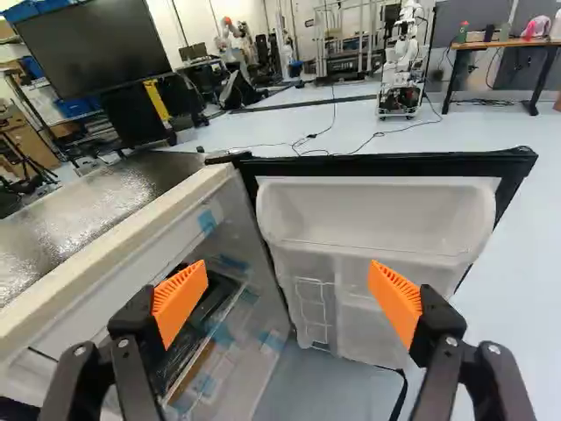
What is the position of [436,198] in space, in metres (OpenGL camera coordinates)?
(0.244, 0.035, -0.343)

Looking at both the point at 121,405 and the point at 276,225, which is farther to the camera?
the point at 276,225

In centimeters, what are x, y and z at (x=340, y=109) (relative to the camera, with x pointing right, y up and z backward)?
(85.5, 185.2, -348.0)

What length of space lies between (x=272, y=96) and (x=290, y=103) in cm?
121.0

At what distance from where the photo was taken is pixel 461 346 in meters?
0.105

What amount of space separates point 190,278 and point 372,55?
6.111 metres

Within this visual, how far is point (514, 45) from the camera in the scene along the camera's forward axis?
2010 mm

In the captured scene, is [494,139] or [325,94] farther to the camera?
[325,94]

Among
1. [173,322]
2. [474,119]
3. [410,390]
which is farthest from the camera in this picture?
[474,119]

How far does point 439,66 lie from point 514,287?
3069 millimetres

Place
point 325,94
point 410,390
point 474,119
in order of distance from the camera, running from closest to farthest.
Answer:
point 410,390 < point 474,119 < point 325,94

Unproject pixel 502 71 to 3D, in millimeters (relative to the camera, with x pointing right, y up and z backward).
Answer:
(2606, 1816, -2429)

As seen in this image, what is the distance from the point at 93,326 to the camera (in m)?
0.278

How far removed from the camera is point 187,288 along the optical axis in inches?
5.84

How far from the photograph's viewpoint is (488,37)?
218.2 cm

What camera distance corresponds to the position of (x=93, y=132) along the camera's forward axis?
3488mm

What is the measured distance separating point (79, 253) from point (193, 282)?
0.221 metres

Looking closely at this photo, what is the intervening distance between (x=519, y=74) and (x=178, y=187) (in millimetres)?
3937

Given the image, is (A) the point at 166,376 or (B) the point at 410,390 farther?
(B) the point at 410,390

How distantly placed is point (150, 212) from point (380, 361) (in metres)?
0.799

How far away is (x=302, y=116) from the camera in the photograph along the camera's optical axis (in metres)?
3.494

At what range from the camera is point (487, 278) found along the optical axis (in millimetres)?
974

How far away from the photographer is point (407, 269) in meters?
0.400
